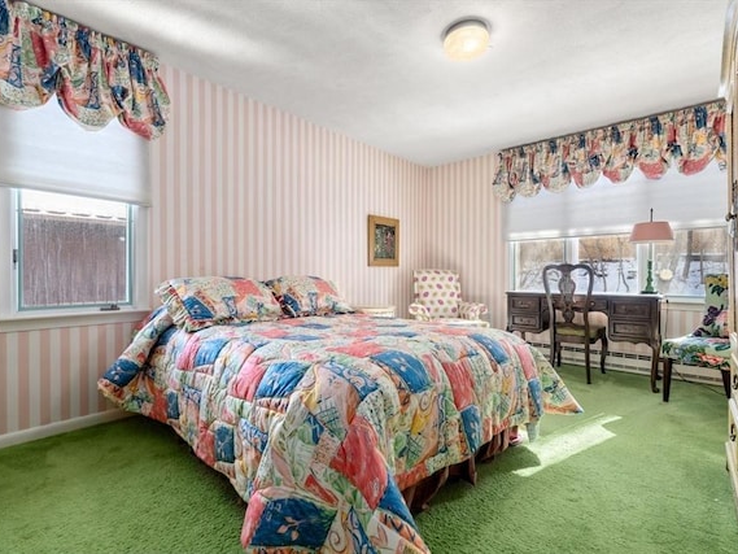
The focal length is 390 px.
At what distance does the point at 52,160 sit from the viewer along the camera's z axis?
7.50ft

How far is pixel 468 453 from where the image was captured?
162 centimetres

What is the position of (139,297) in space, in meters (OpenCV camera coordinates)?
(-1.57, 0.14, 2.64)

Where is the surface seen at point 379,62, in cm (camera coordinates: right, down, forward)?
(7, -149, 270)

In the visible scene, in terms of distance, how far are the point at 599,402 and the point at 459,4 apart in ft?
9.21

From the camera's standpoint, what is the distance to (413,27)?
2.31 m

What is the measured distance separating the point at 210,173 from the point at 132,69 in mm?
792

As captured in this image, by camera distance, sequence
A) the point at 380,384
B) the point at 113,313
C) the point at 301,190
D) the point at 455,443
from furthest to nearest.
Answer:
the point at 301,190, the point at 113,313, the point at 455,443, the point at 380,384

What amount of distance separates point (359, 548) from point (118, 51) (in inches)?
121

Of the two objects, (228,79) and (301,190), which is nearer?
(228,79)

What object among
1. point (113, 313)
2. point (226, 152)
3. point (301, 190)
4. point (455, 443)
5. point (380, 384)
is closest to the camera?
point (380, 384)

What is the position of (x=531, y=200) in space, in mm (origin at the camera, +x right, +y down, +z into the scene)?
(1845, -871, 4427)

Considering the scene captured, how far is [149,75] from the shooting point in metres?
2.63

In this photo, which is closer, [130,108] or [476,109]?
[130,108]

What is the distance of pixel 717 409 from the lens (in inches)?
107

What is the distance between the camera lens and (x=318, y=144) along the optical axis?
3.83 metres

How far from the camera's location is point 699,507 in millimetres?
1580

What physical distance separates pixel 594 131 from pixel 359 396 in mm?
3963

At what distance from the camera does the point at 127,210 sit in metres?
2.68

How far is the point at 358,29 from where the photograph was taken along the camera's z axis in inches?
91.9

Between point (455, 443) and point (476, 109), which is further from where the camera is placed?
point (476, 109)

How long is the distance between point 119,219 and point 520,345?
2690 millimetres

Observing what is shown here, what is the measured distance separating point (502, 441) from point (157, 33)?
3121mm
